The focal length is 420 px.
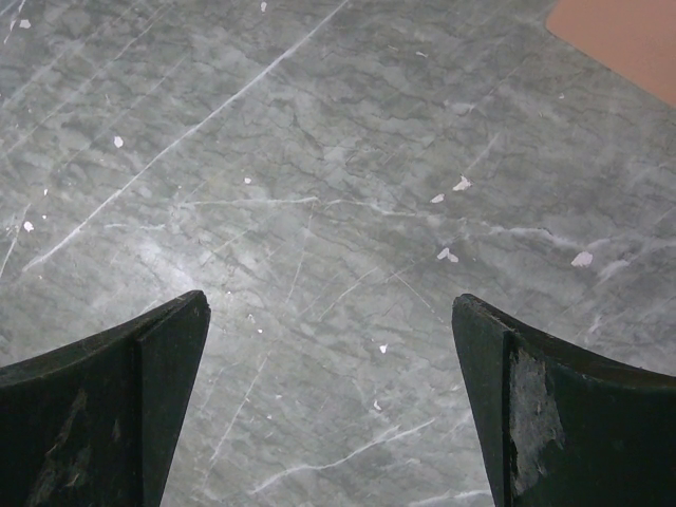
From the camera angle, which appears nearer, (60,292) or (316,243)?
(316,243)

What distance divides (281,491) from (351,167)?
0.212 m

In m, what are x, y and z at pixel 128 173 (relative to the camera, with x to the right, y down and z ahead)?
(-0.147, -0.052, 0.279)

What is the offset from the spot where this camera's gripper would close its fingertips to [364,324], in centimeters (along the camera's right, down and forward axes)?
(1.5, 2.8, 10.3)

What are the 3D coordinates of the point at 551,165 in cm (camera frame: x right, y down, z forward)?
(11.4, -4.7, 22.9)

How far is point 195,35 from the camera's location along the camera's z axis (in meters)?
0.266

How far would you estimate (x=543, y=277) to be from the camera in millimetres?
233

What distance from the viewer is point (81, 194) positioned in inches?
11.28

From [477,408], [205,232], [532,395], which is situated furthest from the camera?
[205,232]

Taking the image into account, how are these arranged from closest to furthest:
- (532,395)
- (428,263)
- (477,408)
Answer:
(532,395) < (477,408) < (428,263)

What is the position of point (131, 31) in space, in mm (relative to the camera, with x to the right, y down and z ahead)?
(-143, -146, 274)

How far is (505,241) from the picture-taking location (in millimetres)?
236

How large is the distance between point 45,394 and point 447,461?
9.26 inches

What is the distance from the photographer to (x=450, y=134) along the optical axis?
0.783 feet

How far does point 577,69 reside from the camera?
22.4cm

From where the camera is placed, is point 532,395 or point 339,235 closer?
point 532,395

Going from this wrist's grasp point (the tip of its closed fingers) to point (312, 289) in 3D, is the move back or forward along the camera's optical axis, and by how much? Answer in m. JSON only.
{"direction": "forward", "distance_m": 0.109}

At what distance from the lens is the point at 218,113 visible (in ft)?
0.869

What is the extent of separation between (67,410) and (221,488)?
246mm

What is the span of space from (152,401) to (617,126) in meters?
0.251

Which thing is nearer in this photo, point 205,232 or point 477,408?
point 477,408

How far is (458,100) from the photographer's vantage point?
237 mm

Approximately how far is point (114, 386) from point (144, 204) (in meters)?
0.219

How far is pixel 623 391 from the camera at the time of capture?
0.204 feet

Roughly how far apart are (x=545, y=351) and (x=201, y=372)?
0.239m

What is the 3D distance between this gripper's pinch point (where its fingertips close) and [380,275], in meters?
0.103

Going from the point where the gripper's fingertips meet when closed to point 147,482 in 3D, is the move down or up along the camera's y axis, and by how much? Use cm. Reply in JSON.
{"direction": "down", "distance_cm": 4.1}
